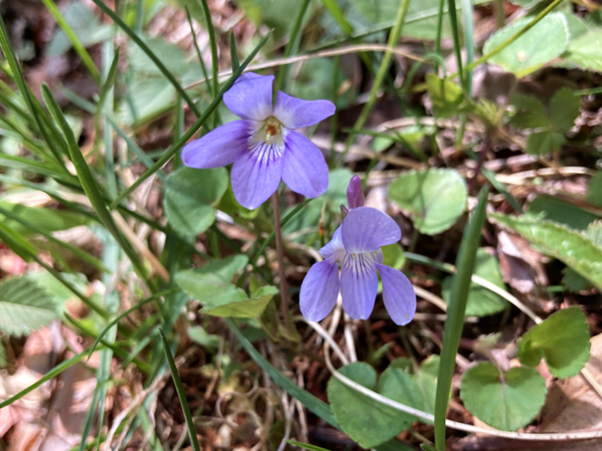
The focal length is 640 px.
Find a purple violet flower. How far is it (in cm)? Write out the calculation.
Pixel: (264, 143)
Opposite edges: (186, 145), (322, 154)
Apparent size = √((322 − 186)² + (154 − 145)²) = 136 px
True size ≈ 1.9 cm
Depth = focal length × true size ÷ apparent size = 640 × 1.9 ÷ 136 = 8.9 cm
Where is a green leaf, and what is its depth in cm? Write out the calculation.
Pixel: (503, 395)
Opposite edges: (460, 388), (544, 401)
Apparent size = √((544 − 460)² + (401 − 388)²) = 85 px
True size ≈ 1.3 cm
Depth = focal length × true size ÷ apparent size = 640 × 1.3 ÷ 85 = 9.8 cm
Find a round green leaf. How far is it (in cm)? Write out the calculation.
Pixel: (369, 410)
Opposite edges: (330, 404), (422, 403)
Apparent size = √((422 − 330)² + (404 − 403)²) = 92 px
True size ≈ 1.4 cm
Depth = focal length × true size ÷ apparent size = 640 × 1.4 ÷ 92 = 9.7 cm
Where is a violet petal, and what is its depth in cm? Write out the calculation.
Pixel: (218, 146)
Opposite edges: (184, 163), (251, 129)
Apparent size = √((251 − 184)² + (163 − 129)²) = 75 px
True size ≈ 1.1 cm
Depth = focal length × true size ÷ apparent size = 640 × 1.1 ÷ 75 = 9.4 cm
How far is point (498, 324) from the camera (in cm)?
11.9
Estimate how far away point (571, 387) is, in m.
0.105
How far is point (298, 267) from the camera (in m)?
0.127
